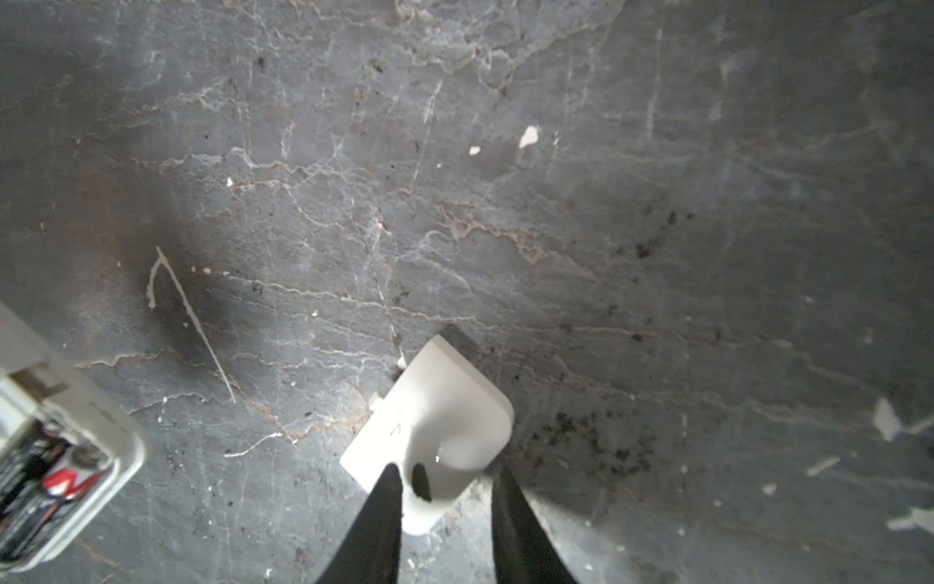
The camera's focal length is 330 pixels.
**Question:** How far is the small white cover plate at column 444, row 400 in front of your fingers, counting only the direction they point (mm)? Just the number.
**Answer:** 12

